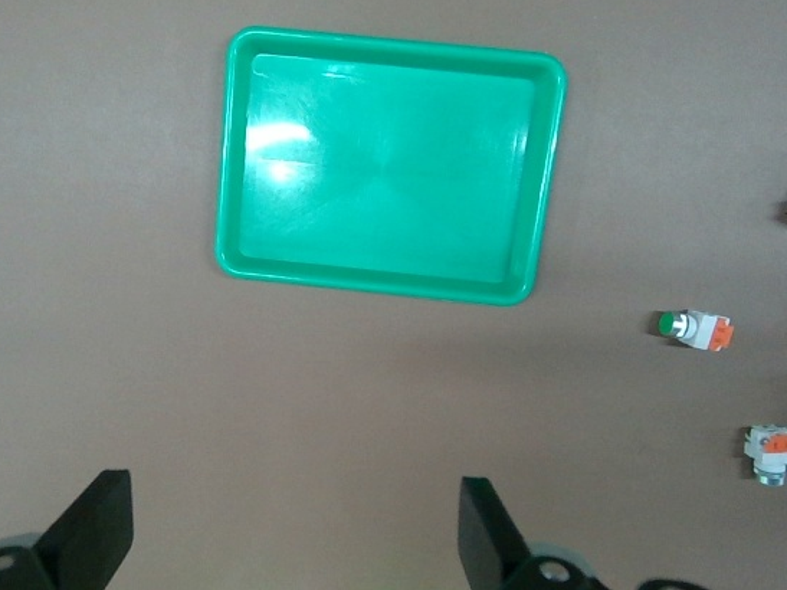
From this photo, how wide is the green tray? The green tray has a width of 13.2 inches.
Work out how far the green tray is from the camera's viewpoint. From the viewpoint of this photo, the green tray is 23.3 inches away.
